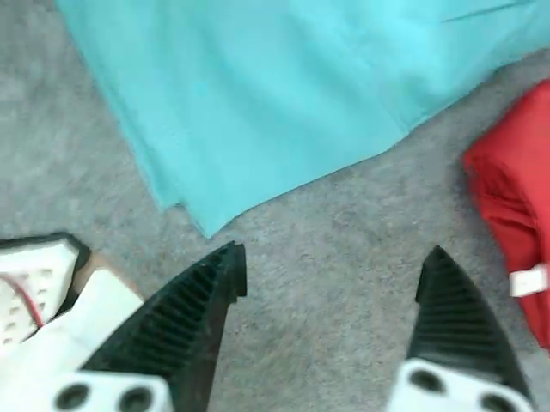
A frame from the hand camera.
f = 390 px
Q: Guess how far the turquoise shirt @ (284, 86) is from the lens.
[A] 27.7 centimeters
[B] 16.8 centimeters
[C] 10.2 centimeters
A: B
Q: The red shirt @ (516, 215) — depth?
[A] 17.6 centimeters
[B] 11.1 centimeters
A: A
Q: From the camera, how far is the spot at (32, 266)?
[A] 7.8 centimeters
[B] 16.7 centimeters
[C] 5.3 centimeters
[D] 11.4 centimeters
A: B
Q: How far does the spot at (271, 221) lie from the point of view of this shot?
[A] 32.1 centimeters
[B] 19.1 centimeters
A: B
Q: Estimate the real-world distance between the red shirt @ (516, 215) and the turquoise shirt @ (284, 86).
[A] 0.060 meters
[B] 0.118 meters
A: B
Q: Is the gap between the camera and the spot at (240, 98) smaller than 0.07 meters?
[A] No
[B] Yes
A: A
